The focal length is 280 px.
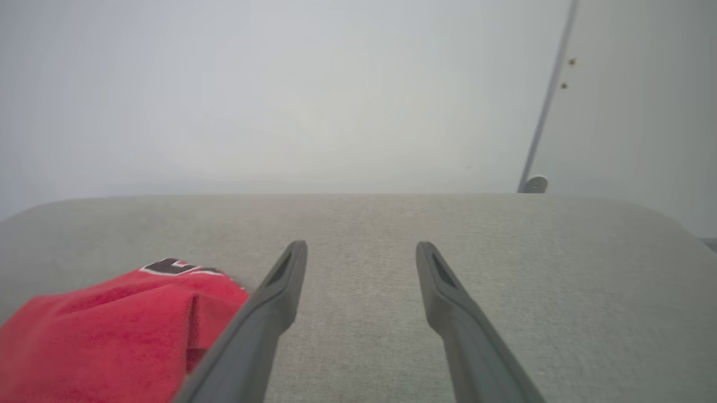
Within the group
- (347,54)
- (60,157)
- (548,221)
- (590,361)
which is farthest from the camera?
(60,157)

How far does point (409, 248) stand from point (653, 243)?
25.3 centimetres

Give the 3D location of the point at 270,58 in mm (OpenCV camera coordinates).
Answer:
(-136, -225, 430)

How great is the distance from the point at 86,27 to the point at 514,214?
28.17 inches

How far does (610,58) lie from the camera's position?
401mm

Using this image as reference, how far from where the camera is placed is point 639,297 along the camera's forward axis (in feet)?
0.732

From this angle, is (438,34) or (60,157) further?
(60,157)

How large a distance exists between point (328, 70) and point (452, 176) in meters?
0.282

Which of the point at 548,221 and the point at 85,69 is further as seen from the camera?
the point at 85,69

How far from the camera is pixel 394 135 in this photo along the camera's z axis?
47.8 centimetres

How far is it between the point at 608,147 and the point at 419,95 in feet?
1.185

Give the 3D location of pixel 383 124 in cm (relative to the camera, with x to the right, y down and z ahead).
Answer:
(4.5, -13.1, 46.9)

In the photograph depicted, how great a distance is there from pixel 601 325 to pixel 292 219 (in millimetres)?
314

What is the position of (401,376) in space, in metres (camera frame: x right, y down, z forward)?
(0.031, 0.123, 0.193)

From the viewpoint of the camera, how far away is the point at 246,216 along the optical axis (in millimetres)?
362

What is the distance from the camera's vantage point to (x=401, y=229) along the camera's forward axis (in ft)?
1.024

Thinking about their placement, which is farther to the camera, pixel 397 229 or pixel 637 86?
pixel 637 86

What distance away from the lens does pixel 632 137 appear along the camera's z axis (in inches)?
18.16

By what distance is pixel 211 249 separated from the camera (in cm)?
31.8

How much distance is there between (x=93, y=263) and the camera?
0.316 meters

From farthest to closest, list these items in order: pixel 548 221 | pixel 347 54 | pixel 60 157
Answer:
pixel 60 157
pixel 347 54
pixel 548 221

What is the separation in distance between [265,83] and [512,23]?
37.4 cm

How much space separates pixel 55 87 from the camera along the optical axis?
0.504 meters
